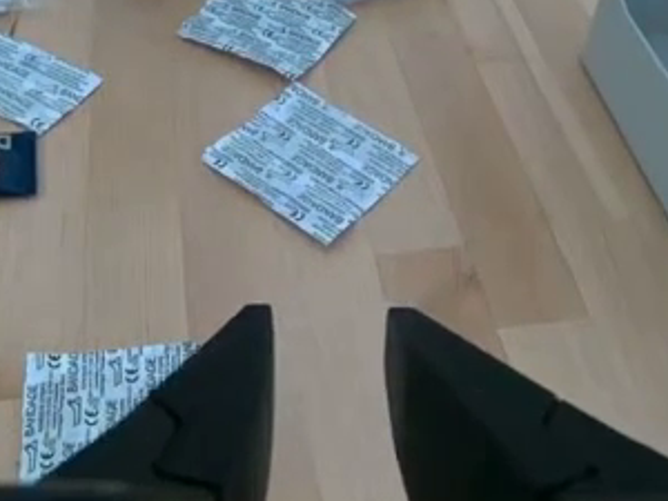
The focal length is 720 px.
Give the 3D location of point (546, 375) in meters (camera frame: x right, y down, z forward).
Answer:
(0.093, 0.055, 0.332)

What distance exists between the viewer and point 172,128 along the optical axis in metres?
0.400

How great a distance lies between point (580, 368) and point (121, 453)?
0.302 metres

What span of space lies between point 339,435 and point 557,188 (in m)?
0.186

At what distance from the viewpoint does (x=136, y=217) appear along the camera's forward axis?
36.1 cm

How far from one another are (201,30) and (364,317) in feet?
0.734

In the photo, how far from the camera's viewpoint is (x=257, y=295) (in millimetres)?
341

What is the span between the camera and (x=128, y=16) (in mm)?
455

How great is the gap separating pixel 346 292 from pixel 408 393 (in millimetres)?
252

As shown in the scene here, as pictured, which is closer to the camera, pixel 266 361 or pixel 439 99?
pixel 266 361

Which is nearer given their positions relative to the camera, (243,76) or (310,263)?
(310,263)

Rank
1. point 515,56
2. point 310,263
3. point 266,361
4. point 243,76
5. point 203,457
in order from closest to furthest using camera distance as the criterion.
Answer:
point 203,457 < point 266,361 < point 310,263 < point 243,76 < point 515,56

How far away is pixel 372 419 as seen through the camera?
311 mm

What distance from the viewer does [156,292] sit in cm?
33.6

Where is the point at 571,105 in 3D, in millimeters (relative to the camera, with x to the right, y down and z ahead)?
(139, -86, 439)

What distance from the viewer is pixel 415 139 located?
0.412 metres

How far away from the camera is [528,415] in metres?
0.074

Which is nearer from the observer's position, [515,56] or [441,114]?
[441,114]

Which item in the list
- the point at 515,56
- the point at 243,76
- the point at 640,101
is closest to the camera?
the point at 640,101

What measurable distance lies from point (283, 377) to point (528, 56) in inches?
10.68

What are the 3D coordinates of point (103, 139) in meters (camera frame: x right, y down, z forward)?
(-0.129, -0.062, 0.391)

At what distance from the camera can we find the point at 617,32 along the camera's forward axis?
0.411 meters

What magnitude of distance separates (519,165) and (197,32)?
21.2cm
